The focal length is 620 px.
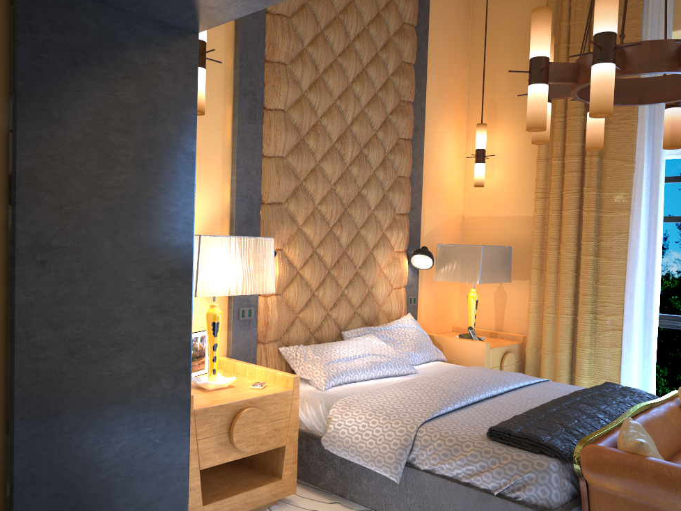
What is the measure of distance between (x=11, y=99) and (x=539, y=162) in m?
4.08

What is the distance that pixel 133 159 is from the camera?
6.41 ft

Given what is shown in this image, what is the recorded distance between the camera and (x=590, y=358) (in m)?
4.66

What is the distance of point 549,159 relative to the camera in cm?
493

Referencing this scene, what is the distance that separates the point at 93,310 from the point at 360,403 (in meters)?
1.81

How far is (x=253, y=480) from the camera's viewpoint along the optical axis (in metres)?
3.18

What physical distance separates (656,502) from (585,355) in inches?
94.0

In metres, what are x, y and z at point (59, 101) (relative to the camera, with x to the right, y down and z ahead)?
(-0.81, -0.44, 1.78)

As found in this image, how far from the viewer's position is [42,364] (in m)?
1.77

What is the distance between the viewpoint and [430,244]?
5.30 metres

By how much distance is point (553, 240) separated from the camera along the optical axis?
15.8ft

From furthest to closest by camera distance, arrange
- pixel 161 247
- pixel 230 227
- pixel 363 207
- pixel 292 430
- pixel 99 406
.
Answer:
pixel 363 207, pixel 230 227, pixel 292 430, pixel 161 247, pixel 99 406

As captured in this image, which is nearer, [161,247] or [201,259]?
[161,247]

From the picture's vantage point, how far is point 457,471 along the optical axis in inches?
110

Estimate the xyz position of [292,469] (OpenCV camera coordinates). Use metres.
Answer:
(-0.26, 1.14, 3.26)

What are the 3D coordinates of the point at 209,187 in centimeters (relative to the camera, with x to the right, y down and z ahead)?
(-77, -40, 364)

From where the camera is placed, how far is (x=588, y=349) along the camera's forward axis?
464cm

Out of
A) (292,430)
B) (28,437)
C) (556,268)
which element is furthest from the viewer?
(556,268)

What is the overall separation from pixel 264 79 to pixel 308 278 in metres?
1.31

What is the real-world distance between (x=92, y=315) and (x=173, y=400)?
0.42 meters

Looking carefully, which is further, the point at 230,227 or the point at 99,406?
the point at 230,227

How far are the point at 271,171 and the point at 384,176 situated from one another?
110cm

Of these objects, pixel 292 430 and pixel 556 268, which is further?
pixel 556 268
